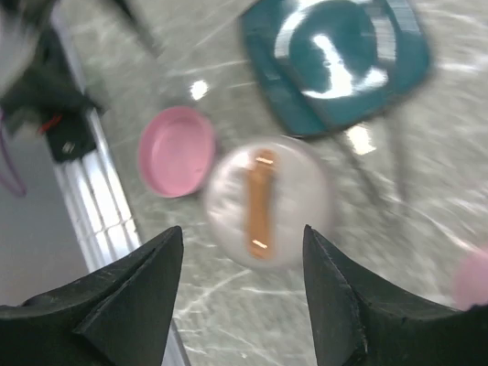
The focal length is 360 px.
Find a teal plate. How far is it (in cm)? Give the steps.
Location: (345, 33)
Edge pixels: (259, 83), (409, 5)
Size in the image = sqrt((409 - 259)**2 + (83 - 5)**2) = 169 px
True size ~ 18.1 cm
Depth = focal length * true size / size in the image = 360 * 18.1 / 169 = 38.6 cm
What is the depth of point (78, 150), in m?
0.500
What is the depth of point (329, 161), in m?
0.422
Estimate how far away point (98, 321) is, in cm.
7.1
